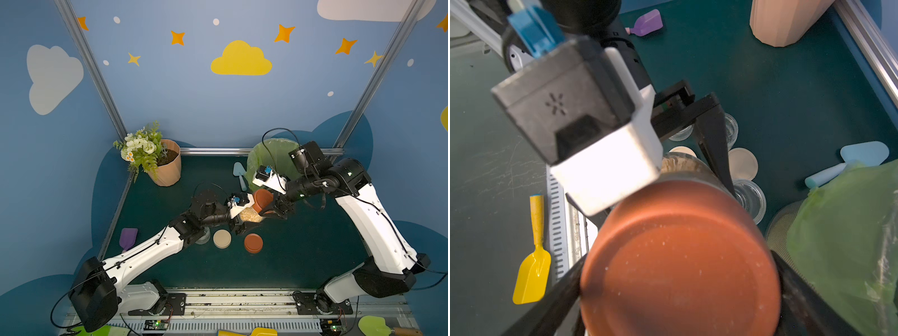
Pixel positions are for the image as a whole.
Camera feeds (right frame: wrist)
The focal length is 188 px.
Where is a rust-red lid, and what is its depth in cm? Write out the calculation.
Pixel: (680, 262)
Edge pixels: (587, 258), (771, 258)
Apparent size = 771 − 587 = 184 px
True size ≈ 7.0 cm
Distance = focal length × true size / apparent size = 188 × 7.0 / 184 = 7.2 cm
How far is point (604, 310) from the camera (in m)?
0.076
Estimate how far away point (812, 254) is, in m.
0.191
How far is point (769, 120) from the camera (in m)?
0.482
